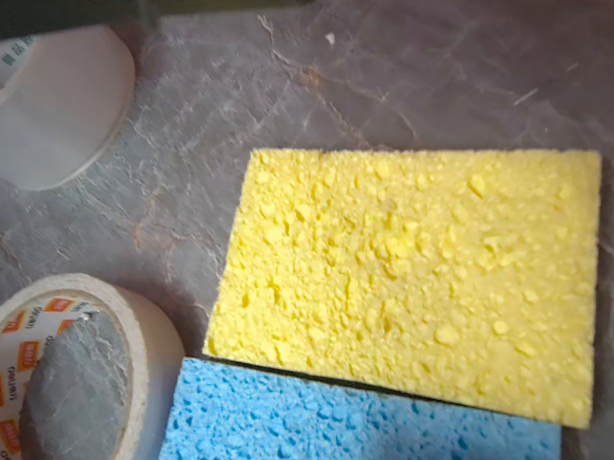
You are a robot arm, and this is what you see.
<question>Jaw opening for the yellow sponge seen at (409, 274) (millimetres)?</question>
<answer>Something like 74 millimetres.</answer>
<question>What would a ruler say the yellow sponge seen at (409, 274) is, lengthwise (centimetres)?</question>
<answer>Maybe 11.8 centimetres.</answer>
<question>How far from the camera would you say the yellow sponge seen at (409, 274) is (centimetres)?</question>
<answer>I'd say 13.8 centimetres.</answer>
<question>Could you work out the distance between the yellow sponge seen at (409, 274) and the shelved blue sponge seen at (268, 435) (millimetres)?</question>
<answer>About 65 millimetres apart.</answer>
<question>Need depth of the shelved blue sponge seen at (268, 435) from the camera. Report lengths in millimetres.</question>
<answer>It's roughly 137 millimetres from the lens.</answer>
